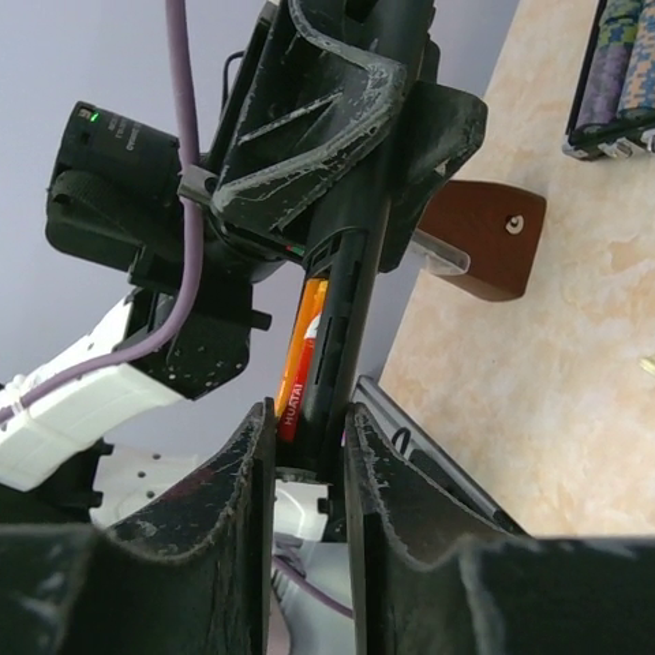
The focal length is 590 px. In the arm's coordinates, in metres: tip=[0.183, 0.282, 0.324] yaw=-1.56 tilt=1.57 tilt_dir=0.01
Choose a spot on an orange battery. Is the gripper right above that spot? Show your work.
Orange battery: pixel (299, 348)
Going straight down, the gripper lands: right of the image
Error right in the image ≈ 0.007 m (measured parallel to the ground, though from here the point appears left of the landing spot)
Error up in the image ≈ 0.012 m
Image right, in the arm's axes = (cos(yaw), sin(yaw)) = (cos(-1.56), sin(-1.56)) = (0.011, -1.000)
Image up, in the arm's axes = (-sin(yaw), cos(yaw)) = (1.000, 0.011)
Move = error right × image right + error up × image up = 0.007 × (0.011, -1.000) + 0.012 × (1.000, 0.011) = (0.012, -0.007) m
Goal = tip + move = (0.183, 0.282) + (0.012, -0.007) = (0.195, 0.275) m
Distance to move = √(0.012² + (-0.007)²) = 0.014 m
Lined up (within 0.02 m)? 0.014 < 0.02, so yes
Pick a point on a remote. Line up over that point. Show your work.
Remote: pixel (352, 307)
Going straight down, the gripper lands: right of the image
Error right in the image ≈ 0.023 m (measured parallel to the ground, though from here the point appears left of the landing spot)
Error up in the image ≈ 0.016 m
Image right, in the arm's axes = (cos(yaw), sin(yaw)) = (cos(-1.56), sin(-1.56)) = (0.011, -1.000)
Image up, in the arm's axes = (-sin(yaw), cos(yaw)) = (1.000, 0.011)
Move = error right × image right + error up × image up = 0.023 × (0.011, -1.000) + 0.016 × (1.000, 0.011) = (0.016, -0.023) m
Goal = tip + move = (0.183, 0.282) + (0.016, -0.023) = (0.199, 0.259) m
Distance to move = √(0.016² + (-0.023)²) = 0.028 m
Already lined up (within 0.02 m)? 0.028 ≥ 0.02, so no
